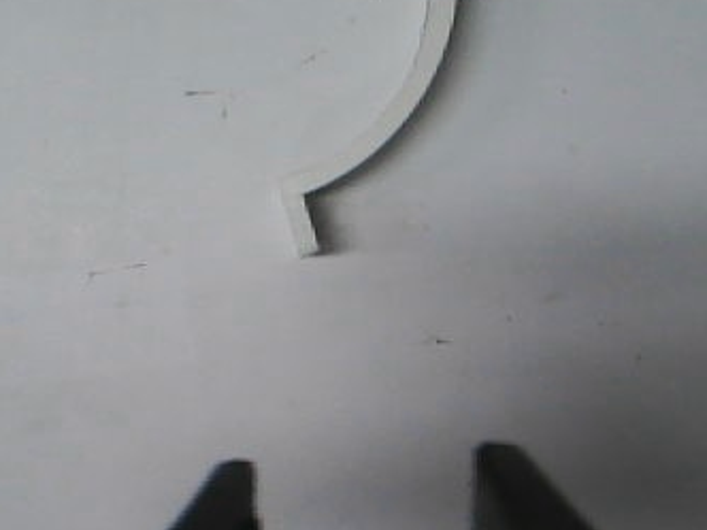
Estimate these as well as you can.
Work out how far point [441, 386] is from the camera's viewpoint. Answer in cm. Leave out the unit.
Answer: 29.3
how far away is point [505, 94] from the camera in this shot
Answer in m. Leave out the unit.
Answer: 0.293
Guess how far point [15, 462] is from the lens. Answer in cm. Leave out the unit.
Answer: 28.9
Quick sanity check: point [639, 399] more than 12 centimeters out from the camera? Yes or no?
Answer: Yes.
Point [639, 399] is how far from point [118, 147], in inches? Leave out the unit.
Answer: 6.3
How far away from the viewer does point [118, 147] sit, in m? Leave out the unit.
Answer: 0.289
